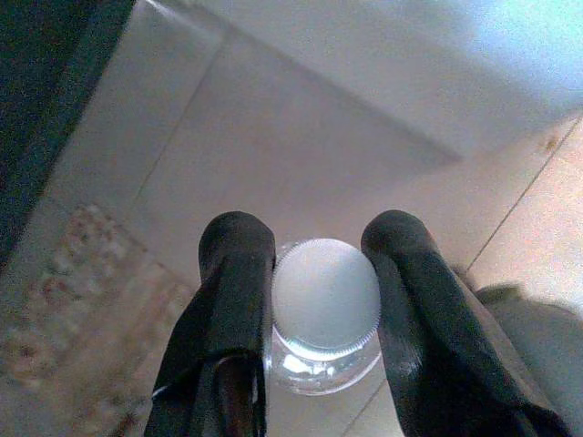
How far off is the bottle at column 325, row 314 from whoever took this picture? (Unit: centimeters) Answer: About 8.2 centimeters from the camera.
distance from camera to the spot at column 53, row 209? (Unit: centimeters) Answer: Somewhere near 77.6 centimeters.
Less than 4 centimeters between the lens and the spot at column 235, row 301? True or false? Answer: False
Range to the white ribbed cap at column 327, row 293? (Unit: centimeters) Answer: Roughly 8.3 centimeters from the viewpoint.
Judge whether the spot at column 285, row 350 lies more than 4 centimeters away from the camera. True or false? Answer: True
